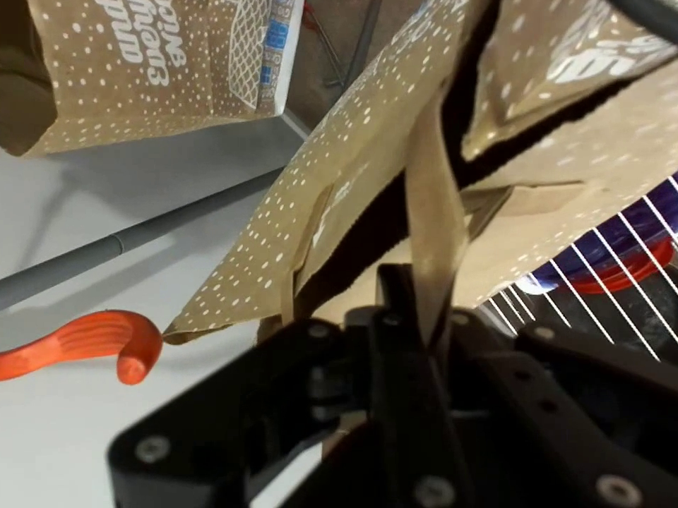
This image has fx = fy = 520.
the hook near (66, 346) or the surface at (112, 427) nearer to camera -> the hook near (66, 346)
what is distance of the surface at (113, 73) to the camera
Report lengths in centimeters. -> approximately 33.8 cm
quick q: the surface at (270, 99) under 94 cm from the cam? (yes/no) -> yes
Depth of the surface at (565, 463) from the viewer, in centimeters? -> approximately 7.6 cm
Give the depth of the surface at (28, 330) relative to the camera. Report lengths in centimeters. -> approximately 63.0 cm
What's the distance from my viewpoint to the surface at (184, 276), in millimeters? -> approximately 878 mm
